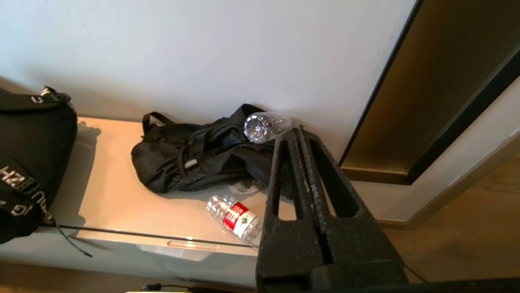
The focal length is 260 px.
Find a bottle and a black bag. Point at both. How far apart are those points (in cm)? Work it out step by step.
Bottle: at (266, 124), depth ≈ 58.5 cm
Black bag: at (38, 118), depth ≈ 62.6 cm
Offset across the image ≈ 54.8 cm
Depth offset = 62.6 - 58.5 = 4.1 cm
Distance = sqrt(offset across the image^2 + depth offset^2) = sqrt(54.8^2 + 4.1^2) = 55.0 cm
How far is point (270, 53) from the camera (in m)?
0.606
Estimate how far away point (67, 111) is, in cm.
68.9
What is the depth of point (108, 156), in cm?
75.7
